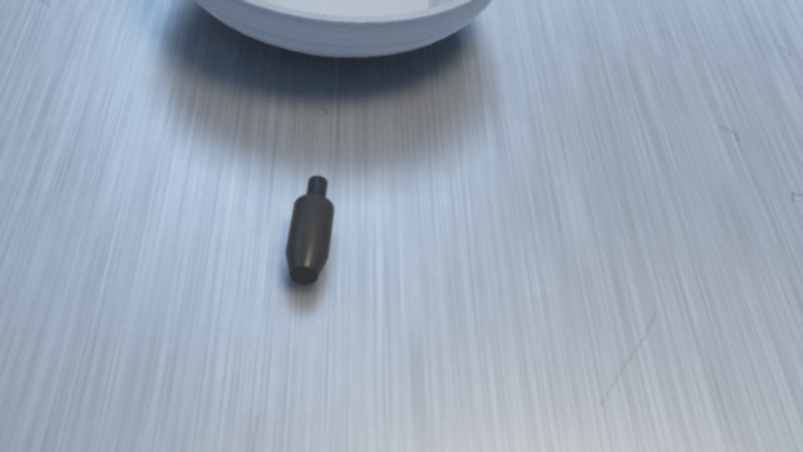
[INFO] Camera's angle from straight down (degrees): 44°
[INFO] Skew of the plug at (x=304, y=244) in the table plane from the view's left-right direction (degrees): 87°
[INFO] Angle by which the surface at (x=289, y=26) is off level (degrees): 82°
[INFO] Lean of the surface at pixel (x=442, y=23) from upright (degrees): 9°
